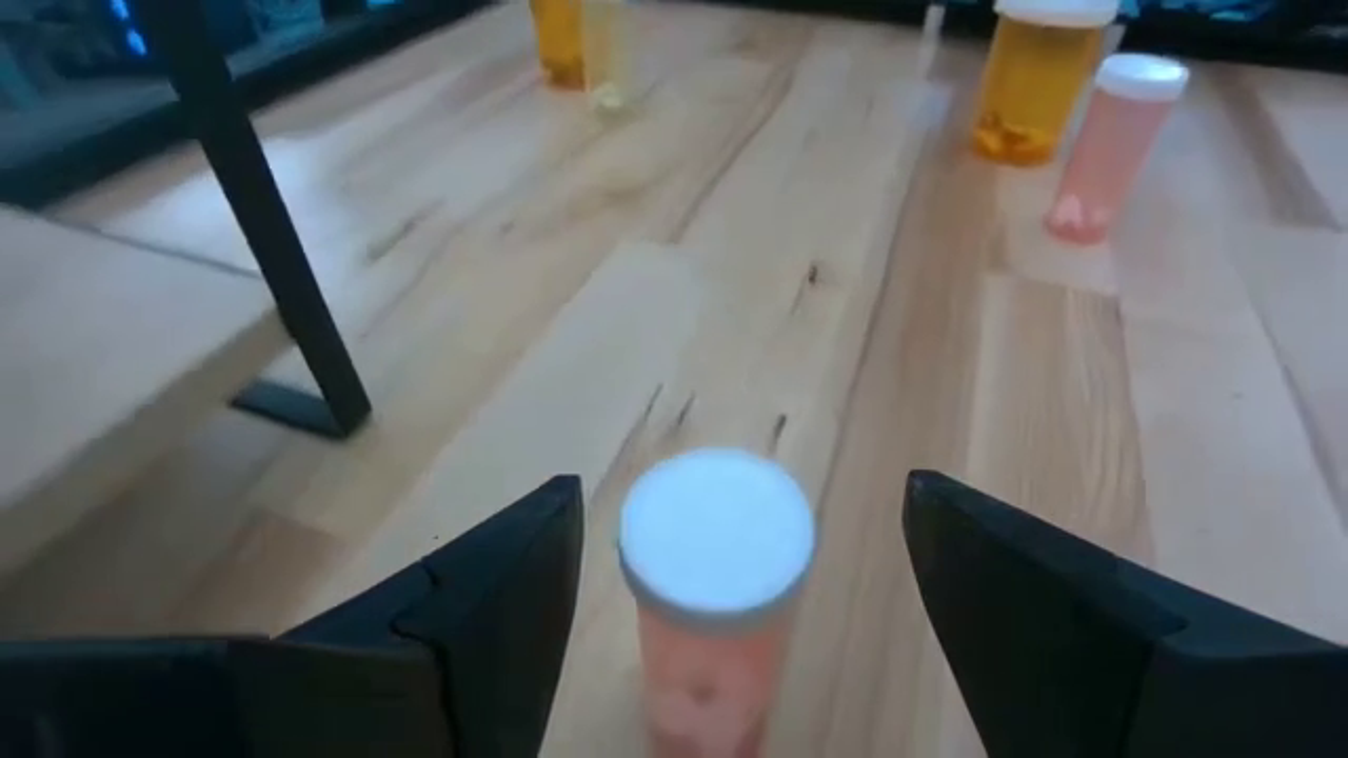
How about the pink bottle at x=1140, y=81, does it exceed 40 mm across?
nope
